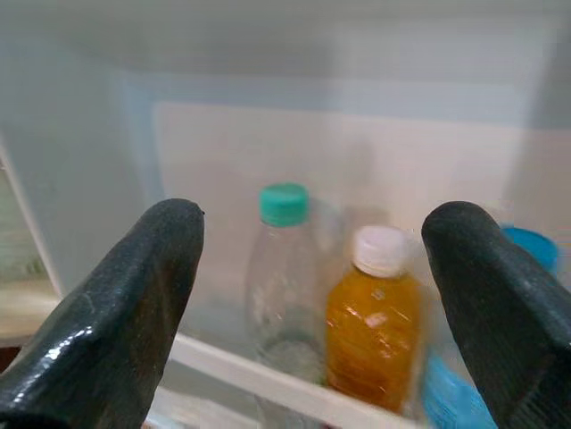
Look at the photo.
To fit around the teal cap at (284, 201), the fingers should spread 0.029 m.
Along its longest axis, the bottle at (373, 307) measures 0.101 m.
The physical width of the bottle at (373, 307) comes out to 0.053 m.
